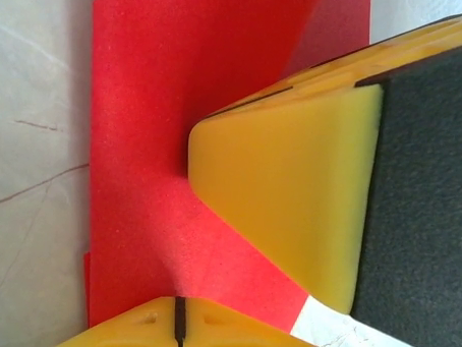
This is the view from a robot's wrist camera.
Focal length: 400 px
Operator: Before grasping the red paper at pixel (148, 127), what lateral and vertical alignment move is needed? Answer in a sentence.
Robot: To point right at the red paper at pixel (148, 127), I need to shift 0.6 cm to the left and 4.6 cm up.
